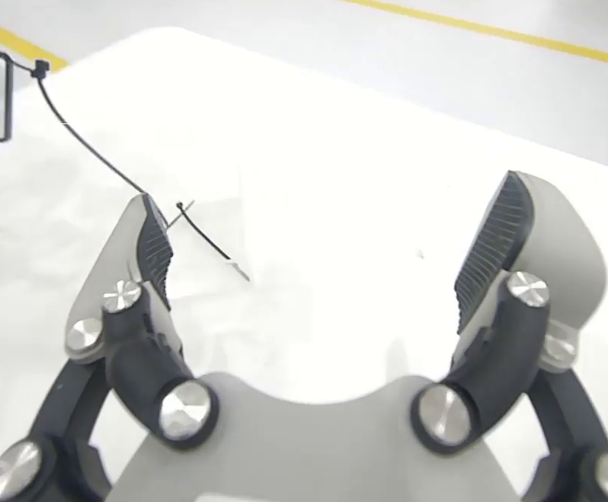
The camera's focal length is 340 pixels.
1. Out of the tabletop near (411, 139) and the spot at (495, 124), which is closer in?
The tabletop near (411, 139).
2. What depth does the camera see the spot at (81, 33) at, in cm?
Approximately 182.0 cm.
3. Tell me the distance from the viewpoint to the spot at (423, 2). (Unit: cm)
Approximately 179.4 cm.
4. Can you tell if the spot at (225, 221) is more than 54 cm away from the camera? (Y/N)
N.
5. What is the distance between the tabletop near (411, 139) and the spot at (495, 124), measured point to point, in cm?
Approximately 122.2 cm.
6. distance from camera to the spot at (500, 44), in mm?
Approximately 1531 mm.
